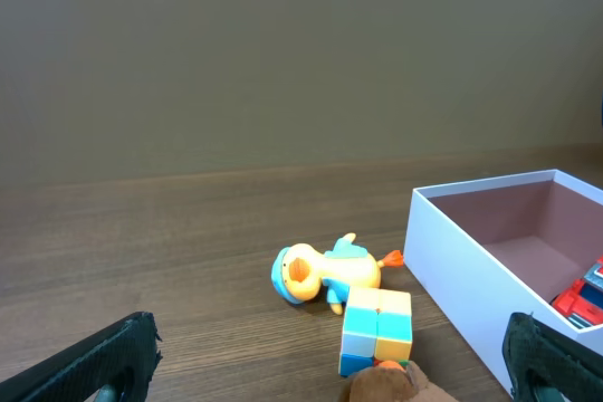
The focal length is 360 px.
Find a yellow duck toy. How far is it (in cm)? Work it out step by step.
Location: (343, 268)
Edge pixels: (275, 287), (402, 262)
Size in pixels = sqrt((402 - 275)^2 + (287 - 262)^2) = 129 px
True size ≈ 12.2 cm
Distance = focal length * true size / size in pixels = 360 * 12.2 / 129 = 34.0 cm
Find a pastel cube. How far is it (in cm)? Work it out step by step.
Location: (350, 361)
Edge pixels: (340, 365), (372, 365)
Size in pixels = 372 - 340 = 32 px
True size ≈ 2.4 cm
Distance = focal length * true size / size in pixels = 360 * 2.4 / 32 = 27.0 cm
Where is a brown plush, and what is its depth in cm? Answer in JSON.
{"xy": [380, 384], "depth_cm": 20.7}
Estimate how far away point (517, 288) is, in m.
0.244
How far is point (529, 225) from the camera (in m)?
0.442
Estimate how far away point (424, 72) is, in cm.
61.6
